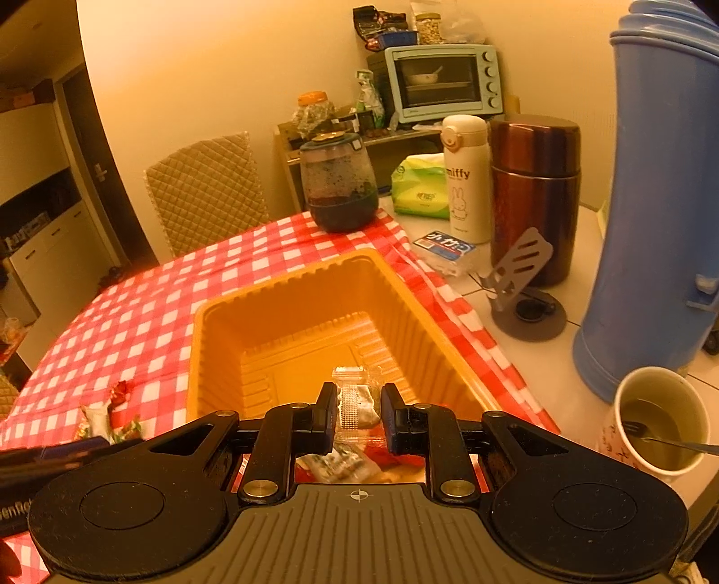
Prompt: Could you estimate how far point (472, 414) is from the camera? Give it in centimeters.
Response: ~20.8 cm

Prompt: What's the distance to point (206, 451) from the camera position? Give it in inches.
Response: ~2.6 in

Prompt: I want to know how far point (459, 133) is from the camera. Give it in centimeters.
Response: ~37.3 cm

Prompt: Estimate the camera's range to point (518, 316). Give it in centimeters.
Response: ~33.4 cm

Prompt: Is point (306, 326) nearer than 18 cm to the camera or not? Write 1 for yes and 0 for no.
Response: 0

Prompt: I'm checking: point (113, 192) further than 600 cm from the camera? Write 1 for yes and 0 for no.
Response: 0

